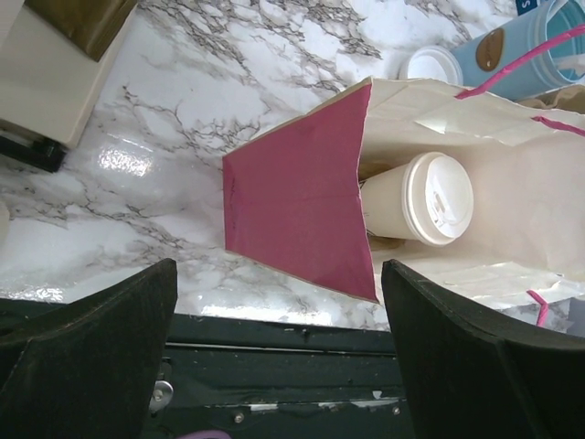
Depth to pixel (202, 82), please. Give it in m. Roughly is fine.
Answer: Roughly 0.39 m from the viewpoint.
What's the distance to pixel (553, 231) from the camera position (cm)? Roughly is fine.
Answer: Roughly 29 cm.
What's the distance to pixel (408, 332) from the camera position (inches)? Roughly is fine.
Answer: That's 5 in.
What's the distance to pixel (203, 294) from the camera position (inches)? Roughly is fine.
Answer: About 16 in from the camera.
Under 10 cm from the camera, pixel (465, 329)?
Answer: Yes
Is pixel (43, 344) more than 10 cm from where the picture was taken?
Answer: No
